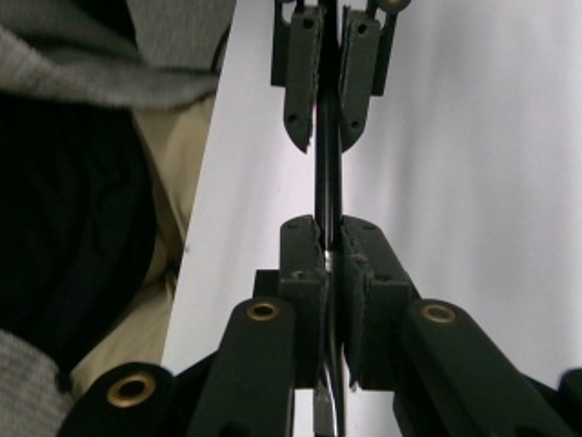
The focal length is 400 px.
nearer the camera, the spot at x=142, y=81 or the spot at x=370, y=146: The spot at x=370, y=146.
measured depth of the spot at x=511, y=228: 20.4 cm.
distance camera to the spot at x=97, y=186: 30.4 cm.
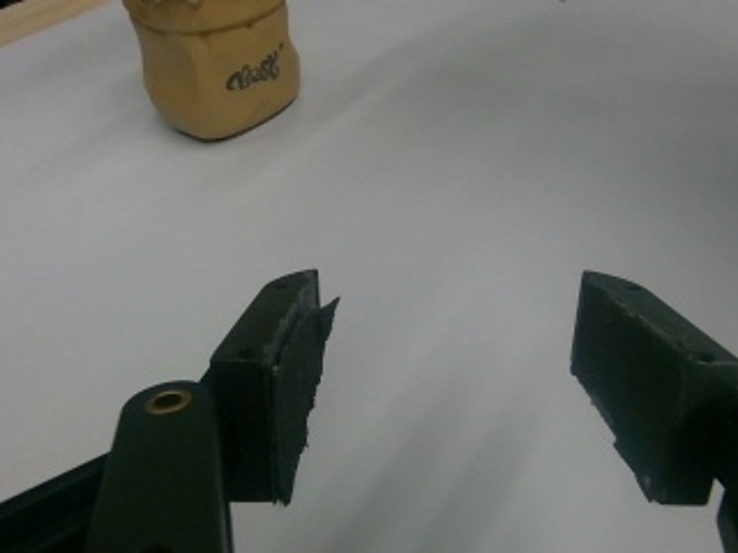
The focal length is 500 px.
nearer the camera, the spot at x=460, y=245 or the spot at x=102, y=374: The spot at x=102, y=374.
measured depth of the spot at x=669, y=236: 24.1 cm.
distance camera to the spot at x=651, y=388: 7.5 cm.
